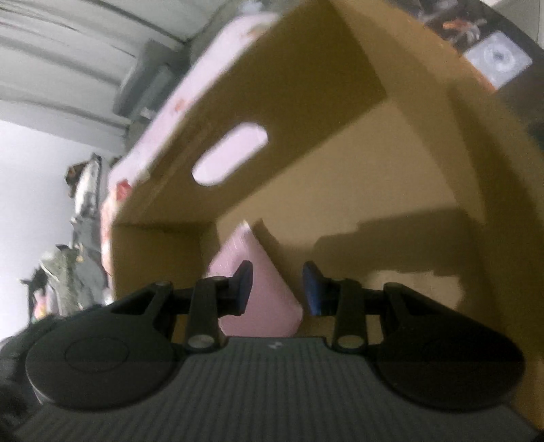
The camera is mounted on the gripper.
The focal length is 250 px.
**Question:** Which is nearer in depth, point 164,302 or point 437,156?
**Answer:** That would be point 164,302.

**Question:** Which is nearer in depth, point 160,141 or point 429,238?
**Answer:** That would be point 429,238.

**Question:** Which is nearer in depth, point 145,105 or point 394,210?
**Answer:** That would be point 394,210.

**Question:** What's the distance to point 401,129 from the camera position?
**Answer:** Roughly 14.5 cm.

**Question:** Estimate the true distance between point 437,156 and point 394,210.
**Answer:** My estimate is 4.4 cm.

